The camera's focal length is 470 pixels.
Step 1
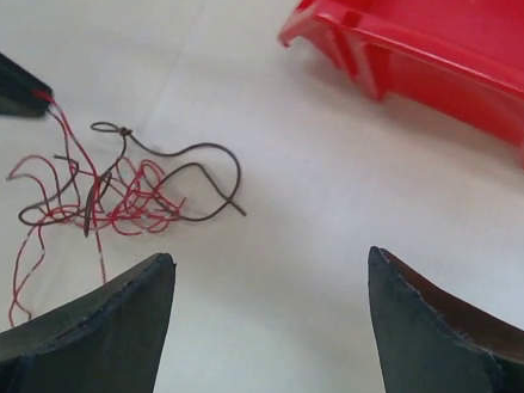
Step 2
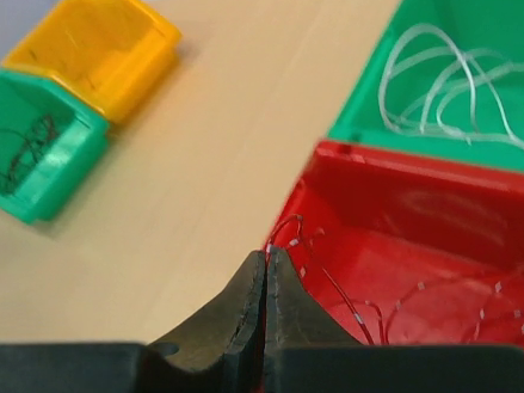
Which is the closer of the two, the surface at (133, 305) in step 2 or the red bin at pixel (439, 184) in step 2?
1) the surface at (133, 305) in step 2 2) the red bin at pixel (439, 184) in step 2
2
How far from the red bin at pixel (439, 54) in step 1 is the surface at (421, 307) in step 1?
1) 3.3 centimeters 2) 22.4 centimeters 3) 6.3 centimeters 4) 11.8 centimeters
4
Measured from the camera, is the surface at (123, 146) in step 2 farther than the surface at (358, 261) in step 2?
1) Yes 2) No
1
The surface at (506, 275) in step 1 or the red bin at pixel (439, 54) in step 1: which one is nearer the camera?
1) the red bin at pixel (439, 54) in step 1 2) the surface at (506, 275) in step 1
1
